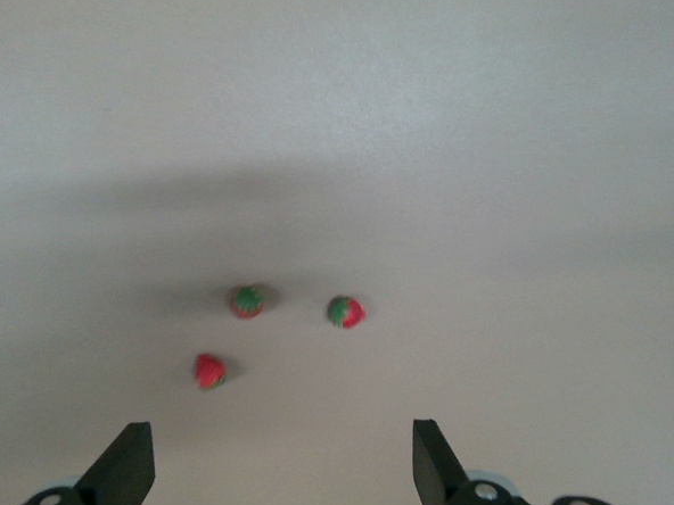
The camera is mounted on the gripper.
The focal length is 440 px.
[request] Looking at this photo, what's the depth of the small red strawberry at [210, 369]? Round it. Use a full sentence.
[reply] The distance between the camera and the small red strawberry at [210, 369] comes out to 45 cm.
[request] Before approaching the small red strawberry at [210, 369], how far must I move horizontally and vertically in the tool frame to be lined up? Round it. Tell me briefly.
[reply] It's 9 cm left and 8 cm down.
